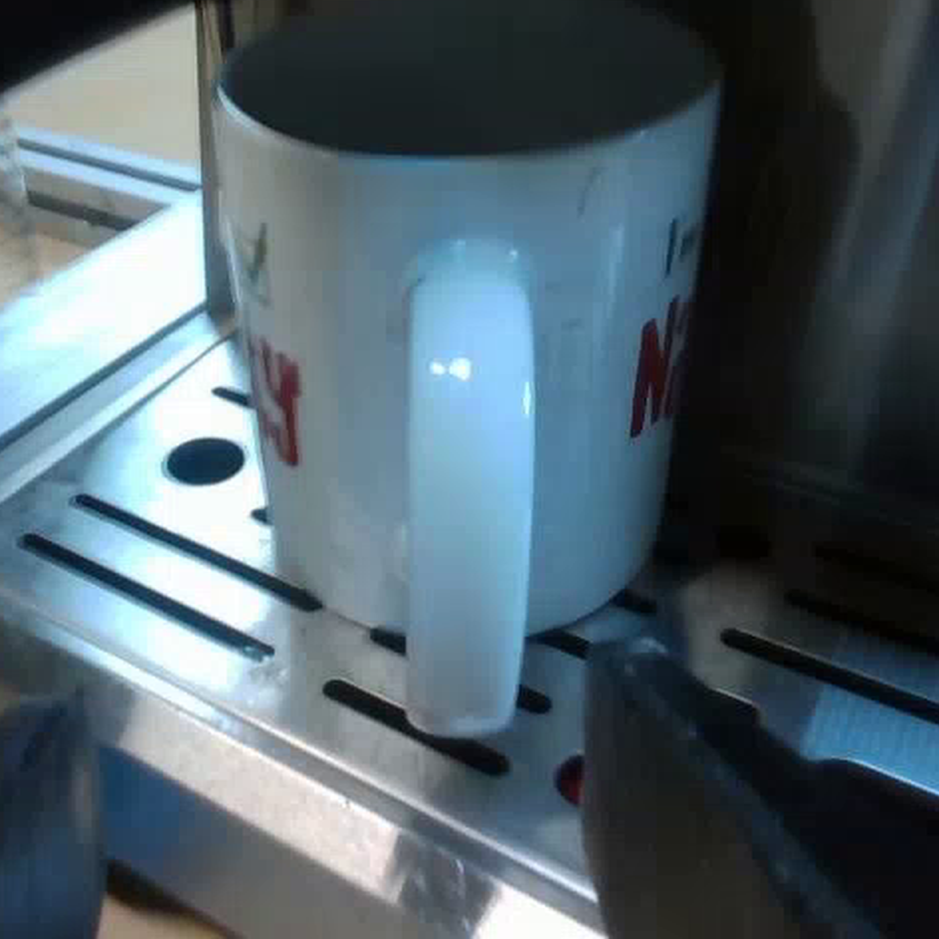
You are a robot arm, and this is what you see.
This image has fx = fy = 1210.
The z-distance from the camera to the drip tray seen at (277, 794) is 19.9 centimetres.
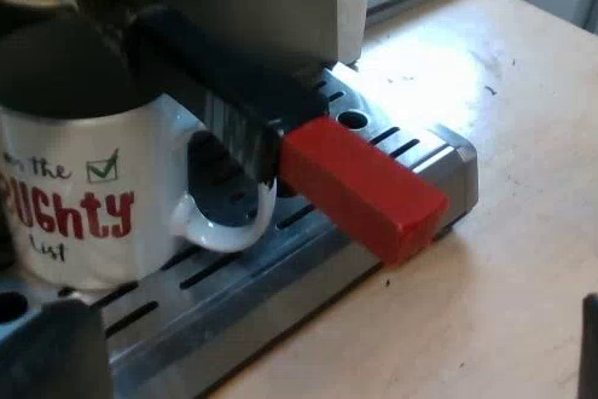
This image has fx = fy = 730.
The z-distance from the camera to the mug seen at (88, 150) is 27.7 centimetres.
